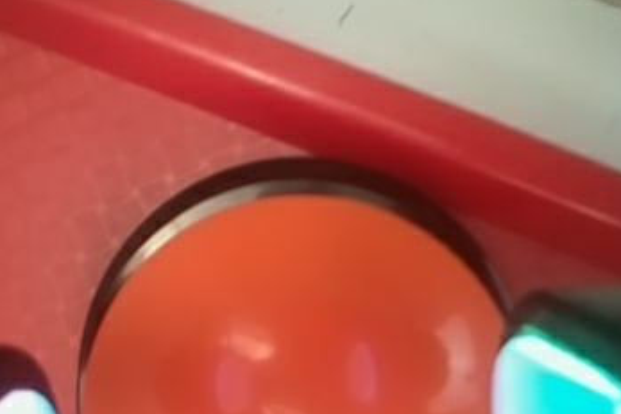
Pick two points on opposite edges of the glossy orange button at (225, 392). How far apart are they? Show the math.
True size ≈ 6.4 cm
Edges: (81, 392), (489, 392)
Size in pixels = 489 - 81 = 408 px
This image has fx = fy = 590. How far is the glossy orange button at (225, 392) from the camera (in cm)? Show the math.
Distance from the camera = focal length · true size / size in pixels = 590 · 6.4 / 408 = 9.3 cm
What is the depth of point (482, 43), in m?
0.138
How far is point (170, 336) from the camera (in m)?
0.092
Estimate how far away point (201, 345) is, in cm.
9.2
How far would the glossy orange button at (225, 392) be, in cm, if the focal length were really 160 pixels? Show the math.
Distance from the camera = focal length · true size / size in pixels = 160 · 6.4 / 408 = 2.5 cm
